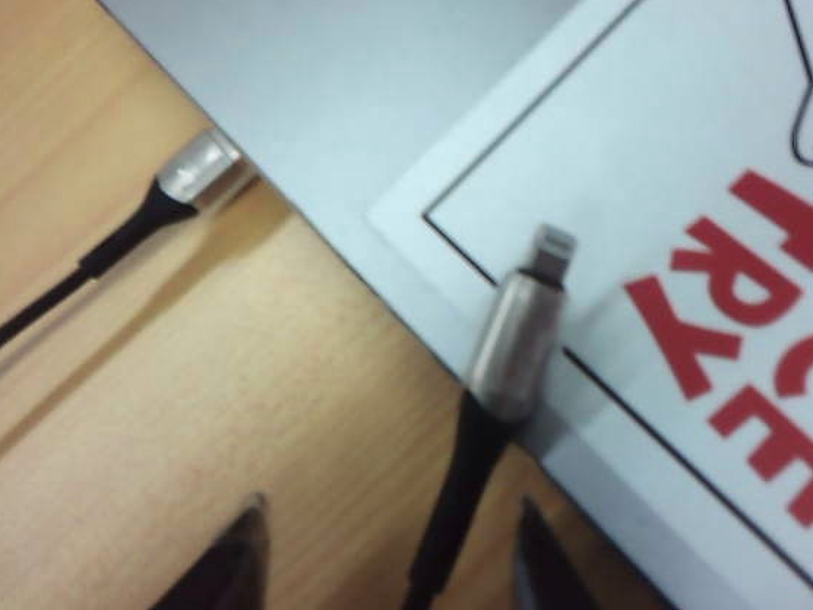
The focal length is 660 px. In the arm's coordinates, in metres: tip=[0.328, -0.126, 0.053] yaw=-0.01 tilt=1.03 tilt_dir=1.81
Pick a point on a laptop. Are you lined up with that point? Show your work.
Laptop: at (367, 47)
Spot straight below the gripper: (437, 539)
Gap right in the picture: about -0.007 m
Gap up in the picture: about 0.087 m
Picture right, in the arm's axes = (cos(yaw), sin(yaw)) = (cos(-0.01), sin(-0.01)) = (1.000, -0.010)
Picture up, in the arm's axes = (-sin(yaw), cos(yaw)) = (0.010, 1.000)
Move = gap right * picture right + gap up * picture up = -0.007 * (1.000, -0.010) + 0.087 * (0.010, 1.000) = (-0.006, 0.087) m
Target = tip + move = (0.328, -0.126) + (-0.006, 0.087) = (0.322, -0.039) m
Length of the move = sqrt((-0.006)^2 + 0.087^2) = 0.087 m
Lined up (within 0.02 m)? 0.087 >= 0.02, so no
